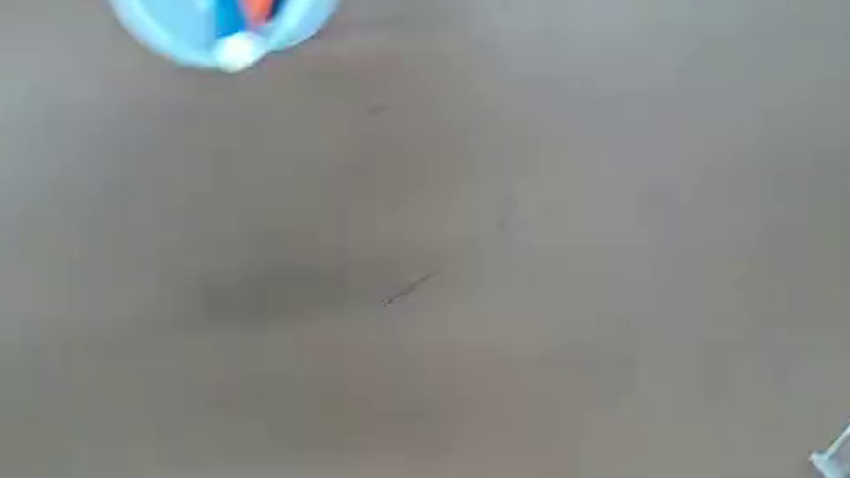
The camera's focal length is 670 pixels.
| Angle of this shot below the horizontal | 73 degrees |
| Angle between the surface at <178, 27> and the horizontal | 83 degrees |
